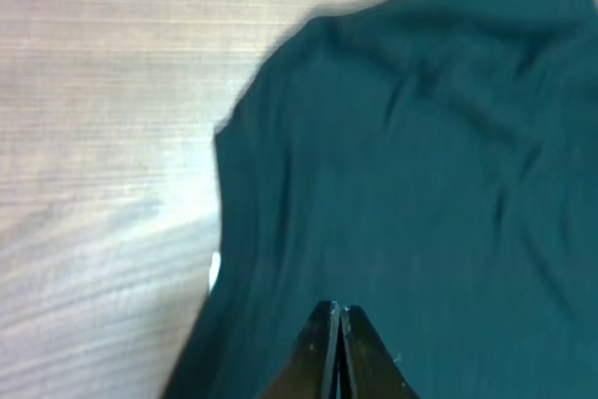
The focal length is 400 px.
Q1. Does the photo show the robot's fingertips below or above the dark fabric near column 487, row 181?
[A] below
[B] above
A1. A

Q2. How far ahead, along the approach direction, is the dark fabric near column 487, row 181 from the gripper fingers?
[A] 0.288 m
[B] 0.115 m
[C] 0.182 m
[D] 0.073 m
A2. C

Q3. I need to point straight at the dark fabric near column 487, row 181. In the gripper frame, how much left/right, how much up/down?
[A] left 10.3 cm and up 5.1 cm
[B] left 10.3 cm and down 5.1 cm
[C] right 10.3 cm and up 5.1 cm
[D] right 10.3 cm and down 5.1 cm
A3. D

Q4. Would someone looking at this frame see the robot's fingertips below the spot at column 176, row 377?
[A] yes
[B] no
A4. B

